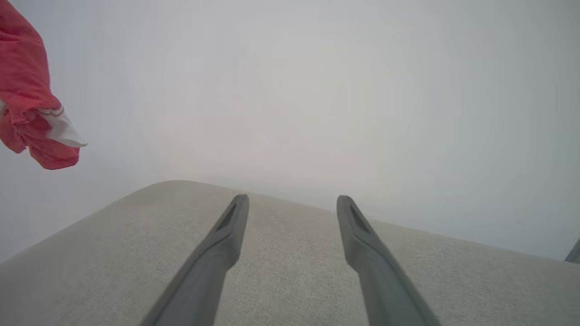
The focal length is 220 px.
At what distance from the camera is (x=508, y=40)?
13.25 inches

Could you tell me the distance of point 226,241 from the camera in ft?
0.267

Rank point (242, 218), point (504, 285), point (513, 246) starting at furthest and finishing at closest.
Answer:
point (513, 246)
point (504, 285)
point (242, 218)

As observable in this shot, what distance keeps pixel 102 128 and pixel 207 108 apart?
49.8 centimetres

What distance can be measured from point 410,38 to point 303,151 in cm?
31.9

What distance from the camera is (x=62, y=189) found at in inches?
28.83

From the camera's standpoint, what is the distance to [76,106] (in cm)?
73.5

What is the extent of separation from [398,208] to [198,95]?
609 millimetres

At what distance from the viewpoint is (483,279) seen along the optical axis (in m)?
0.266

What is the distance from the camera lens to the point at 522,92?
0.352 meters

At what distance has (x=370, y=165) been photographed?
0.510 meters

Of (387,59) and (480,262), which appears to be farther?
(387,59)

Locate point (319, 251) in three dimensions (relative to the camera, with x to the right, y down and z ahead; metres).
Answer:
(0.042, 0.127, 0.317)

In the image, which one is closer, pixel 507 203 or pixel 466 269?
pixel 466 269

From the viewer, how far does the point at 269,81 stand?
1.758ft

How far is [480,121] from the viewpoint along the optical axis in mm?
392

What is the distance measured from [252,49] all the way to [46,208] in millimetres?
846

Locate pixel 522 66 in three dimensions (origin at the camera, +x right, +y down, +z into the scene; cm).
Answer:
(37.1, -15.3, 34.0)

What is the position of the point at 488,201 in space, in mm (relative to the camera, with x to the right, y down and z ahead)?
(392, 78, 433)

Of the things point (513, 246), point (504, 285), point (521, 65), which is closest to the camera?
point (504, 285)

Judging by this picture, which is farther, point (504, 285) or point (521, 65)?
point (521, 65)

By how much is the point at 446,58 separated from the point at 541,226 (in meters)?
0.369

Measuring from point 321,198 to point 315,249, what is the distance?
0.285 m
